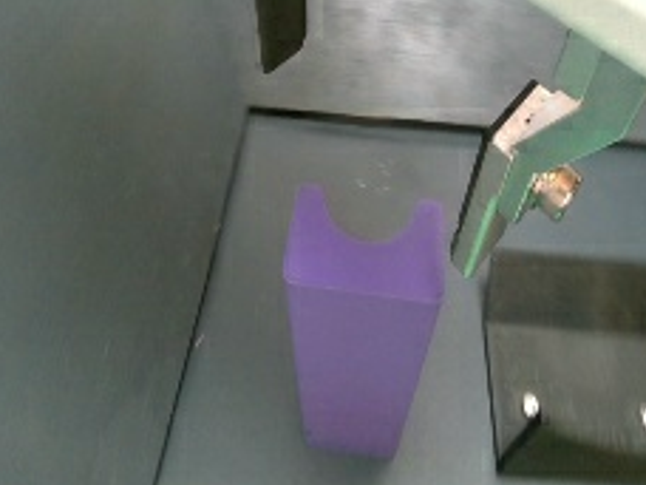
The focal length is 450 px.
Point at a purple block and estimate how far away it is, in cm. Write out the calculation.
Location: (361, 313)
Edges: (291, 313), (432, 333)
Apparent span = √((432 - 291)² + (333 - 313)²) = 142 px
Actual span ≈ 5.5 cm
Distance = focal length · actual span / apparent span = 450 · 5.5 / 142 = 17.4 cm
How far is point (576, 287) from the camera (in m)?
0.306
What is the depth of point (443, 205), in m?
0.371
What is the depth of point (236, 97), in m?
0.402
